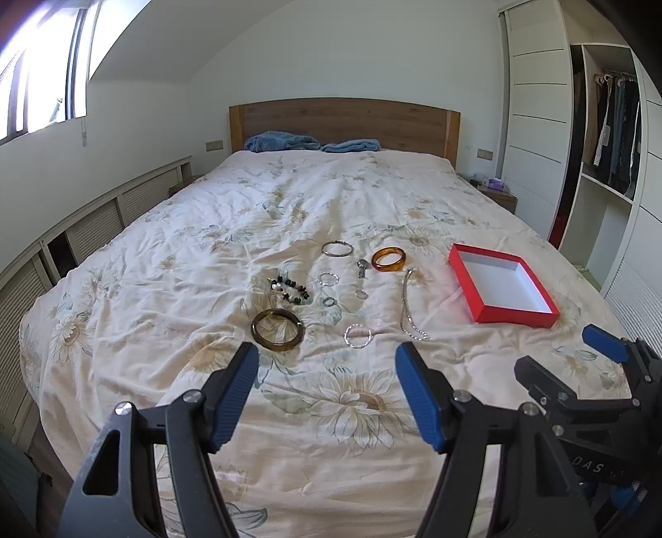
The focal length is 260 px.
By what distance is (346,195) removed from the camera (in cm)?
88.3

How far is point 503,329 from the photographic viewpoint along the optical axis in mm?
348

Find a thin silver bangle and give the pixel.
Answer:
(337, 248)

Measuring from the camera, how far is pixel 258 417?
213 mm

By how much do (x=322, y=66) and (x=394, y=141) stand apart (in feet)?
2.784

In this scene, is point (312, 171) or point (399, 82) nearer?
point (312, 171)

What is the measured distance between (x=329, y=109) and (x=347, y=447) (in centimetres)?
203.5

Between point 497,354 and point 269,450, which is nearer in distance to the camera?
point 269,450

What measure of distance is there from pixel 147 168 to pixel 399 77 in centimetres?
202.3

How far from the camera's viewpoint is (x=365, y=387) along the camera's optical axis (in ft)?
0.884

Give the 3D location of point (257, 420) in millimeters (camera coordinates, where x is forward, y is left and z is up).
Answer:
(210, 68, -135)

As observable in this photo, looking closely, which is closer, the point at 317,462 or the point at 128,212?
the point at 317,462

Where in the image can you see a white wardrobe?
(538, 104)

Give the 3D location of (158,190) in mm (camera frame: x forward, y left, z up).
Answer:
(1549, 1295, 676)

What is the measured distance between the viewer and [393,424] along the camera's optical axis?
230 millimetres

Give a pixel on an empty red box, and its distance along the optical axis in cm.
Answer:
(502, 290), 44.6 cm

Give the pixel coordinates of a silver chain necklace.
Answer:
(406, 316)

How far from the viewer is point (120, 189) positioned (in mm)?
1136

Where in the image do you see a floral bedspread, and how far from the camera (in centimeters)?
(331,414), 24.7 centimeters

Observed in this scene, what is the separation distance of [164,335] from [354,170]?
3.918ft

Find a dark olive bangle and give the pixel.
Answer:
(277, 330)

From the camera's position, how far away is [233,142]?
70.13 inches

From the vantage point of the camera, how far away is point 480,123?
1593 millimetres
